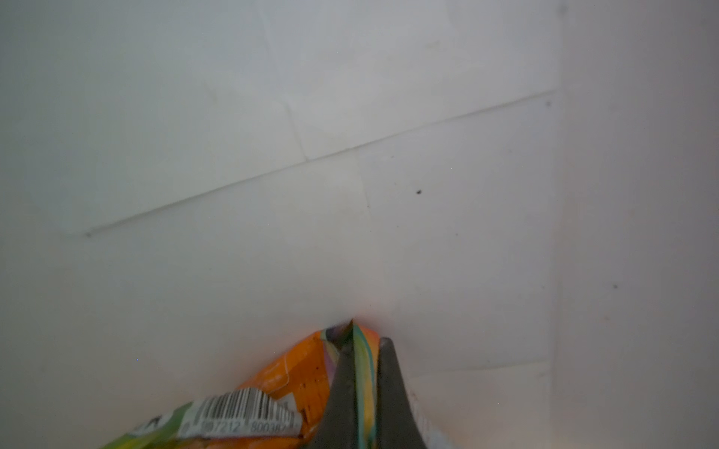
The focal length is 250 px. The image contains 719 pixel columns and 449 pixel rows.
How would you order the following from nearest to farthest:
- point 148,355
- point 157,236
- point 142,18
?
point 142,18 < point 157,236 < point 148,355

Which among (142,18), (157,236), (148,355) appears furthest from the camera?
(148,355)

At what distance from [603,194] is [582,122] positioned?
2.5 cm

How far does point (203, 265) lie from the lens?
0.289ft

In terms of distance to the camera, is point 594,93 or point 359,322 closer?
point 594,93

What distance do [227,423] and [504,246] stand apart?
10.6cm

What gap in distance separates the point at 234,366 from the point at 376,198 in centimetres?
9.3

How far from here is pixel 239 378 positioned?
0.362 feet

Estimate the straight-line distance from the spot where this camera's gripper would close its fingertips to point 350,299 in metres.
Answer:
0.02

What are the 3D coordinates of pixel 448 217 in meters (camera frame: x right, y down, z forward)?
(0.029, 0.001, 0.083)

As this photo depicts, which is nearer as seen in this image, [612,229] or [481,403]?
[612,229]

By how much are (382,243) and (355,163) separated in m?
0.03

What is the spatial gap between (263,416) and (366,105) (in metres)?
0.10

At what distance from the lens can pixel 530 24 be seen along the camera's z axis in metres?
0.06

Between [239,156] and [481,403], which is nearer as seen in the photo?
[239,156]

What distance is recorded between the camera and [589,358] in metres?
0.11

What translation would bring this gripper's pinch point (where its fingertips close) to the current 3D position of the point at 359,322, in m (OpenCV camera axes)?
(-0.001, -0.010, 0.005)

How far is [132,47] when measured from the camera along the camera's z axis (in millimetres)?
64

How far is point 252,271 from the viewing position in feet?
0.29

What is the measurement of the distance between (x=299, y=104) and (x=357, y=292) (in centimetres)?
6.3

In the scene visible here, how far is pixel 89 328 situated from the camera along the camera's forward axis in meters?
0.10

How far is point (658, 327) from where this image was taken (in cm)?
10.4

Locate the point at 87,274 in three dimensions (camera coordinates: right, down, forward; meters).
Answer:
(-0.098, 0.020, 0.089)

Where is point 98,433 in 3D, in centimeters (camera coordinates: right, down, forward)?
(-13.0, 10.1, 12.3)

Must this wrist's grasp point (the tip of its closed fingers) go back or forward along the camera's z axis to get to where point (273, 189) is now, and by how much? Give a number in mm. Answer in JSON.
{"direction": "back", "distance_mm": 17}

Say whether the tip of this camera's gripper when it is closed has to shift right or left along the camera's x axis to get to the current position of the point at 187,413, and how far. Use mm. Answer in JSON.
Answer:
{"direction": "left", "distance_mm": 58}

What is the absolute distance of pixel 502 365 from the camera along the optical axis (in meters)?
0.11
